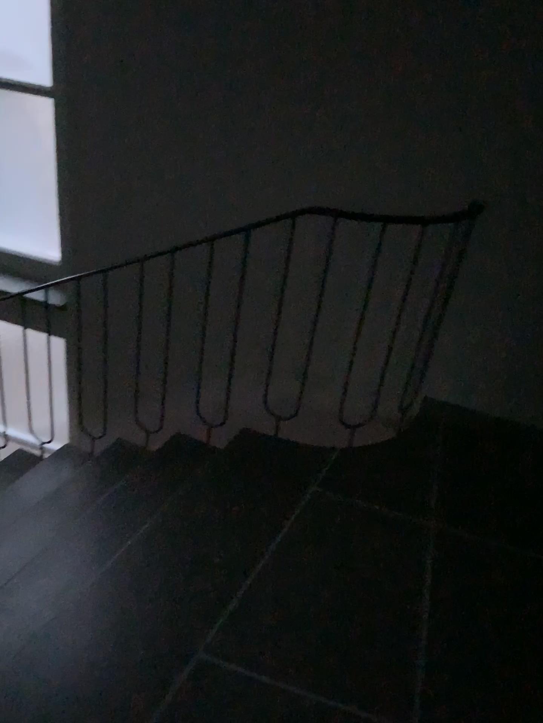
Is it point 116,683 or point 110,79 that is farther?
point 110,79

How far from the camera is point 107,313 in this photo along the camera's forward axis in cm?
294

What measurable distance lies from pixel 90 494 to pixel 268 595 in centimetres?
93

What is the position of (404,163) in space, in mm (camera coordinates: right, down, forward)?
(489, -694, 2195)

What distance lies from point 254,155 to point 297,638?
1725 millimetres

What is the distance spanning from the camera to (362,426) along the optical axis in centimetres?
277

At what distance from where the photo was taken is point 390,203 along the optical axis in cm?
227

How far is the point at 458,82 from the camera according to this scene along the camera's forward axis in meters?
2.04

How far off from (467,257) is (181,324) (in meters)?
1.28

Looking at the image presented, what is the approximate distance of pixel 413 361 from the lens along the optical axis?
2.54 meters

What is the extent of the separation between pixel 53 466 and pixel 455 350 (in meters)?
1.82

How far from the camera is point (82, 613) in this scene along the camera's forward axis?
1.56m

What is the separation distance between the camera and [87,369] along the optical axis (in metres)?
3.18

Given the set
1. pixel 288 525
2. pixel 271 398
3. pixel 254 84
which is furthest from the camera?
pixel 271 398

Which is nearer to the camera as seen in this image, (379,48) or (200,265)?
(379,48)

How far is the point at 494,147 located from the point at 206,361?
1.53m

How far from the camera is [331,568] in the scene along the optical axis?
1.78m

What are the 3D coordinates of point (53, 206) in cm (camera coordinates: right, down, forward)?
(-111, -76, 309)

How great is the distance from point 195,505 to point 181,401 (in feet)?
3.51

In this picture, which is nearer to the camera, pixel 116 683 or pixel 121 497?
pixel 116 683

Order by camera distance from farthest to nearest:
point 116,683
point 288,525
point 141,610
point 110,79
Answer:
1. point 110,79
2. point 288,525
3. point 141,610
4. point 116,683

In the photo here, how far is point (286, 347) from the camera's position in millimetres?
2627

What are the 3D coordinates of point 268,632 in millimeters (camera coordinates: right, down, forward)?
(-5, 729, 1569)
